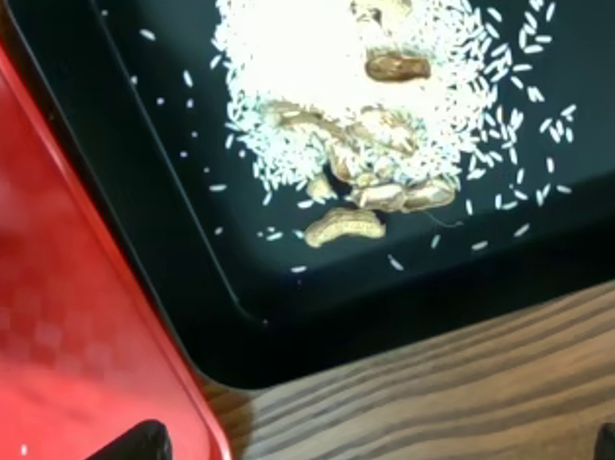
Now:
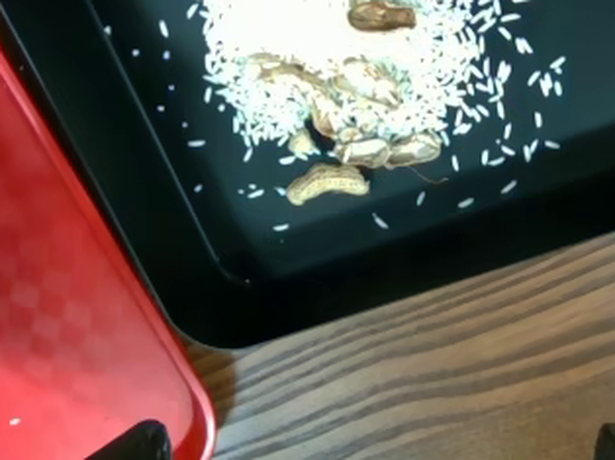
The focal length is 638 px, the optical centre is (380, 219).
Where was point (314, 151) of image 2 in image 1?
[331, 195]
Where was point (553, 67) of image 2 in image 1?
[564, 115]
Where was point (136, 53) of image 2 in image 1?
[160, 102]
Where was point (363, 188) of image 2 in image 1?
[379, 232]
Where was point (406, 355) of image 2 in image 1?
[421, 394]
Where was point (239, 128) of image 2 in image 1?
[259, 173]
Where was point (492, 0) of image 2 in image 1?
[504, 51]
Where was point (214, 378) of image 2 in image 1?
[231, 416]
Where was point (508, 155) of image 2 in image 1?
[521, 199]
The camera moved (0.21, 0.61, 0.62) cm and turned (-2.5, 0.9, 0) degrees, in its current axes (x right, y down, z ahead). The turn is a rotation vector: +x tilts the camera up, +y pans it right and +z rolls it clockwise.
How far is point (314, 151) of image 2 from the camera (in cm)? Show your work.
Same point in image 1: (331, 195)
Lens distortion: small
Without the rotation = (331, 195) rotated by (2.5, -0.9, 0) degrees = (321, 167)
Parallax in y = 167 - 151 = 16 px
Pixels from centre = 167 - 219 = -52 px
Depth = (focal length * move down - pixels from centre * move ahead) / parallax = (638 * 0.61 - (-52) * 0.62) / 16 = (389.18 - (-32.24)) / 16 = 421.42 / 16 = 26.3 cm
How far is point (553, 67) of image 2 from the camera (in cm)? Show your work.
Same point in image 1: (564, 115)
Lens distortion: small
Without the rotation = (564, 115) rotated by (2.5, -0.9, 0) degrees = (555, 87)
Parallax in y = 87 - 67 = 20 px
Pixels from centre = 87 - 219 = -132 px
Depth = (focal length * move down - pixels from centre * move ahead) / parallax = (638 * 0.61 - (-132) * 0.62) / 20 = (389.18 - (-81.84)) / 20 = 471.02 / 20 = 23.6 cm
